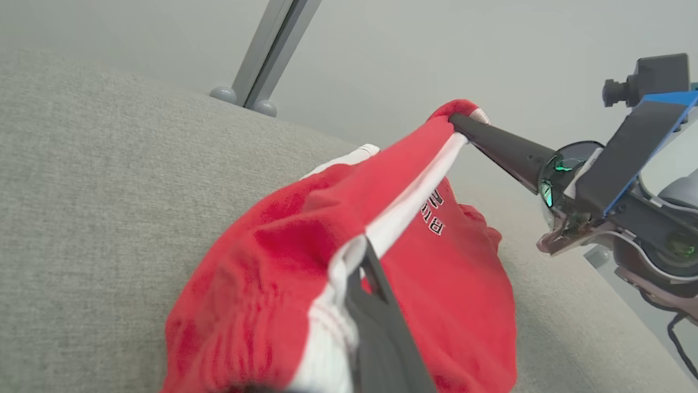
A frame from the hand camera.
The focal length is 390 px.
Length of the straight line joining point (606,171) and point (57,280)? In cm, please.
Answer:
Roughly 26.3 centimeters
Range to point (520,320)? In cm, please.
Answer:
Roughly 29.5 centimeters
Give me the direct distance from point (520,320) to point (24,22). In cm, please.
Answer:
Roughly 61.3 centimeters
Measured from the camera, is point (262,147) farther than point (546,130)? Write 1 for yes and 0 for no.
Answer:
0
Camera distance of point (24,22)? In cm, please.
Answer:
Roughly 44.3 centimeters
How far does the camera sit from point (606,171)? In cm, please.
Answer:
Roughly 21.4 centimeters
